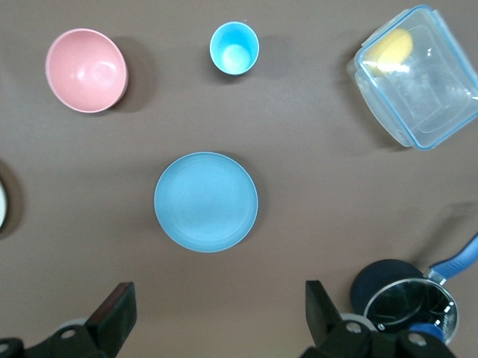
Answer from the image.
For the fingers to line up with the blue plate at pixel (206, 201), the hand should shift 5.3 centimeters to the left.
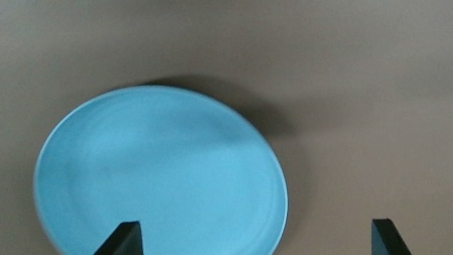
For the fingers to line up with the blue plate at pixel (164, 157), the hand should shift 8.6 centimeters to the left.
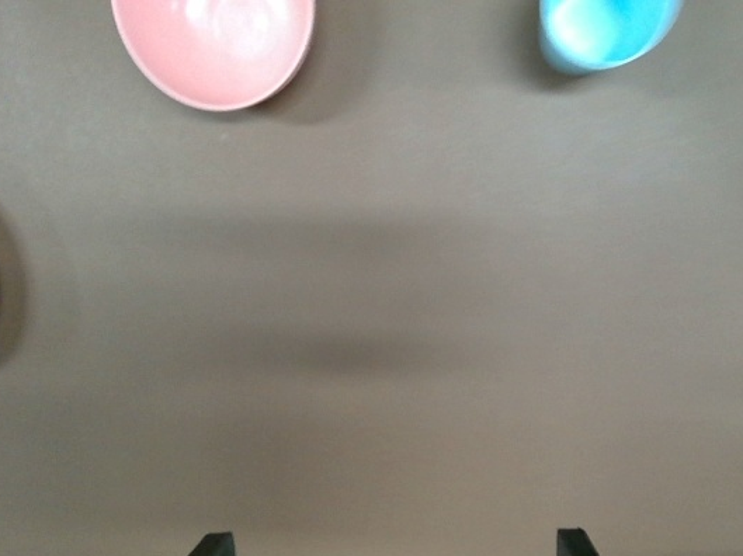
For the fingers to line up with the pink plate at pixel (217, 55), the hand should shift 14.9 centimeters to the left.
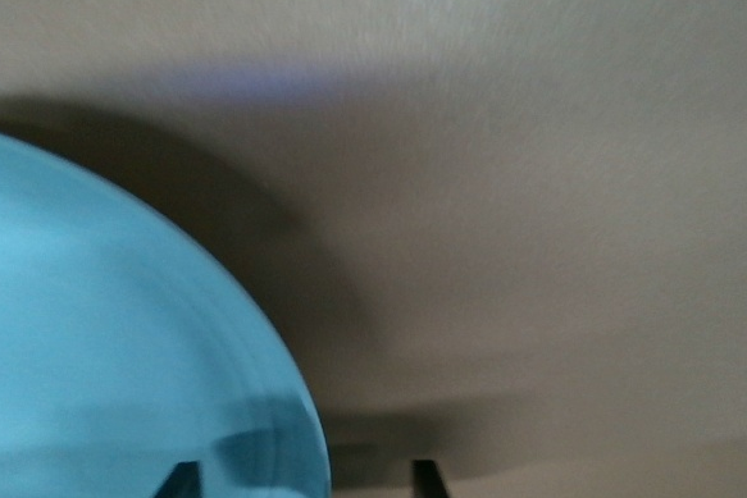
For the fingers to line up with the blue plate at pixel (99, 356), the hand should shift 6.1 centimeters to the left.
